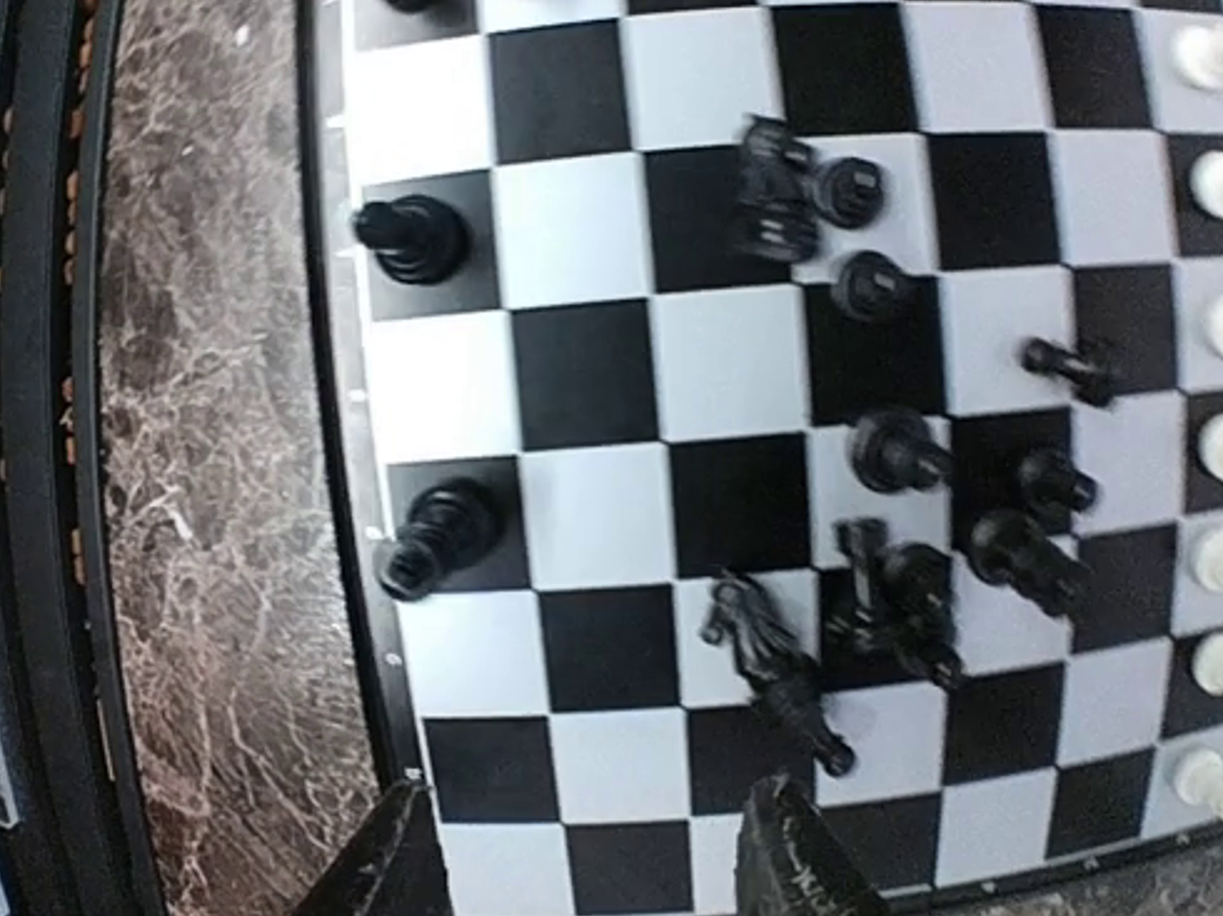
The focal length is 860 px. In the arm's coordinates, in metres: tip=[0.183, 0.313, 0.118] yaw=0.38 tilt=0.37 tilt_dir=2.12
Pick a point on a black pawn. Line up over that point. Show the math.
Black pawn: pixel (415, 235)
Where the gripper would land: (620, 587)
Offset right in the image ≈ -0.041 m
Offset up in the image ≈ 0.077 m
Image right, in the arm's axes = (cos(yaw), sin(yaw)) = (cos(0.38), sin(0.38)) = (0.929, 0.371)
Image up, in the arm's axes = (-sin(yaw), cos(yaw)) = (-0.371, 0.929)
Move = offset right · image right + offset up · image up = -0.041 · (0.929, 0.371) + 0.077 · (-0.371, 0.929) = (-0.067, 0.056) m
New position = tip + move = (0.183, 0.313) + (-0.067, 0.056) = (0.116, 0.369) m
Length of the move = √((-0.067)² + 0.056²) = 0.087 m
Already lined up (within 0.02 m)? 0.087 ≥ 0.02, so no
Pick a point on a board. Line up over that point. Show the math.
Board: pixel (952, 13)
Where the gripper would land: (620, 587)
Offset right in the image ≈ 0.077 m
Offset up in the image ≈ 0.131 m
Image right, in the arm's axes = (cos(yaw), sin(yaw)) = (cos(0.38), sin(0.38)) = (0.929, 0.371)
Image up, in the arm's axes = (-sin(yaw), cos(yaw)) = (-0.371, 0.929)
Move = offset right · image right + offset up · image up = 0.077 · (0.929, 0.371) + 0.131 · (-0.371, 0.929) = (0.023, 0.150) m
New position = tip + move = (0.183, 0.313) + (0.023, 0.150) = (0.206, 0.463) m
Length of the move = √(0.023² + 0.150²) = 0.152 m
Already lined up (within 0.02 m)? 0.152 ≥ 0.02, so no
